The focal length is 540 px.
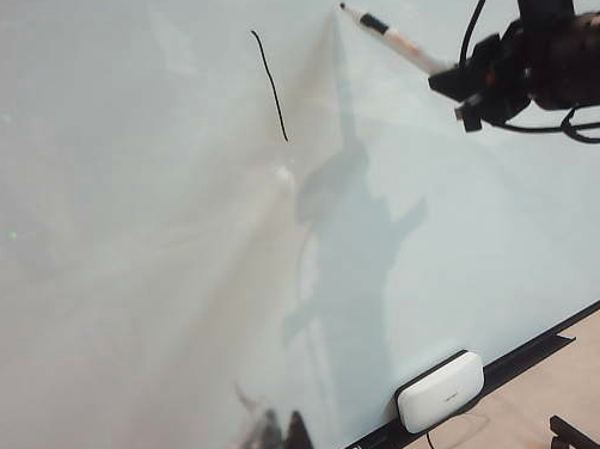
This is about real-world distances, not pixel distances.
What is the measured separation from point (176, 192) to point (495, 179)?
15.46 inches

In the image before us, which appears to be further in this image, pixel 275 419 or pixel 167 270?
pixel 275 419

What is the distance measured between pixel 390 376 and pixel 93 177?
423 mm

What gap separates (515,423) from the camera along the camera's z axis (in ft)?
4.91

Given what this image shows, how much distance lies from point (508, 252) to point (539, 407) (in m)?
1.03

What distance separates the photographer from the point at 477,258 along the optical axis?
686mm

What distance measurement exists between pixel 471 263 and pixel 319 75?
32.5 cm

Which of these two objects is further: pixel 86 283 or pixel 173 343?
pixel 173 343

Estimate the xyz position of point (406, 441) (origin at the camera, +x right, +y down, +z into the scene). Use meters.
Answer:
(0.134, 0.272, 0.681)

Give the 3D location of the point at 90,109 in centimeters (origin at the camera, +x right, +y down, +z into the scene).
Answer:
(-16.6, -9.2, 44.3)

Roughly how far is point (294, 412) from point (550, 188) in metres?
0.44

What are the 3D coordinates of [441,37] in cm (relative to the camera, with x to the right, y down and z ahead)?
(15.0, -19.9, 56.5)

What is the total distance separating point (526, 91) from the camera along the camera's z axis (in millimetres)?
357

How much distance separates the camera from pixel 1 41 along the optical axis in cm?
40.4

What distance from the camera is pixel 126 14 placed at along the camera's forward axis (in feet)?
1.42

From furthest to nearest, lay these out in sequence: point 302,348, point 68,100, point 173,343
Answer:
point 302,348 > point 173,343 > point 68,100

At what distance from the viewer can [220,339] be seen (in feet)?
1.82

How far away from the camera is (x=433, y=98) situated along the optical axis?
0.58 m

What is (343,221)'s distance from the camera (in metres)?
0.58

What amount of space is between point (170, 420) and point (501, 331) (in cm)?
45.6

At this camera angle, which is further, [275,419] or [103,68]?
[275,419]

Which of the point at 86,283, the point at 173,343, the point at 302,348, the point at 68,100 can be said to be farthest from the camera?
the point at 302,348

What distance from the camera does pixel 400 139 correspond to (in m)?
0.58
